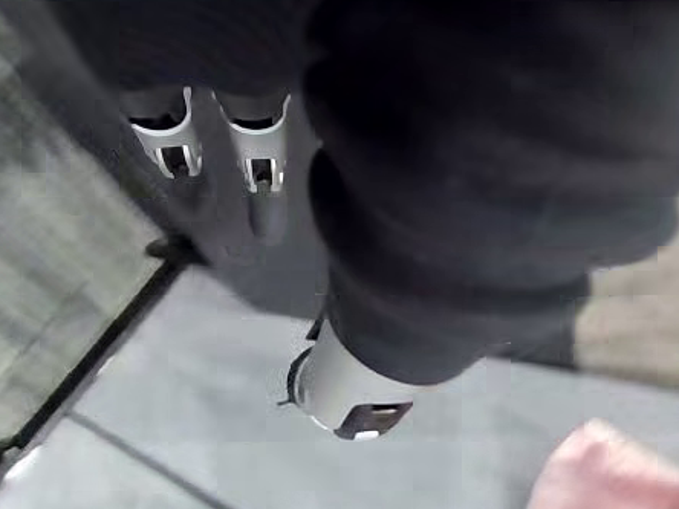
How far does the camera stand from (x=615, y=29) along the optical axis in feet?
0.165

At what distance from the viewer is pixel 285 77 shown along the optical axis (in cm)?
8.4

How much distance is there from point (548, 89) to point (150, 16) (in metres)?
0.063

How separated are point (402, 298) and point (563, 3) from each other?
5.1 centimetres

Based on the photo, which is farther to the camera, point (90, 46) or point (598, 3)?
point (90, 46)

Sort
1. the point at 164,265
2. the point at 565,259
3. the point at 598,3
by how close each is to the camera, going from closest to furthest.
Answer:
the point at 598,3
the point at 565,259
the point at 164,265

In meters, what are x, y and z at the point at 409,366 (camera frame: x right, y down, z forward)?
(0.019, 0.031, 0.125)

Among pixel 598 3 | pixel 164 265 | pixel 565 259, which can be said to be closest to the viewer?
pixel 598 3

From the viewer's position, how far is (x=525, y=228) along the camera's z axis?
68 mm

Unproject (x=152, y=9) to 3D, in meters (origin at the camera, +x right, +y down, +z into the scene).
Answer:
(-0.031, -0.040, 0.077)

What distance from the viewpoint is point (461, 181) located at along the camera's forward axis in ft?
0.215

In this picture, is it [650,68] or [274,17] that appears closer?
[650,68]

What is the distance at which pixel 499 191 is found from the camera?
0.064 meters

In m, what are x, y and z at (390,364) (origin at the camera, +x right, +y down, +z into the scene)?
(0.014, 0.031, 0.127)

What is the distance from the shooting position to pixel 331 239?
0.090 m

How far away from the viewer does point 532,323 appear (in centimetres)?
8.1

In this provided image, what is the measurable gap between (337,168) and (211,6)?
0.105 feet

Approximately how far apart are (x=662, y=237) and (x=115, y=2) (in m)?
0.091

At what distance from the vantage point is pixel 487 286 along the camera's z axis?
79mm

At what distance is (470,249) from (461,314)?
0.65 inches

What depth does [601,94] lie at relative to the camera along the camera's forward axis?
0.054m
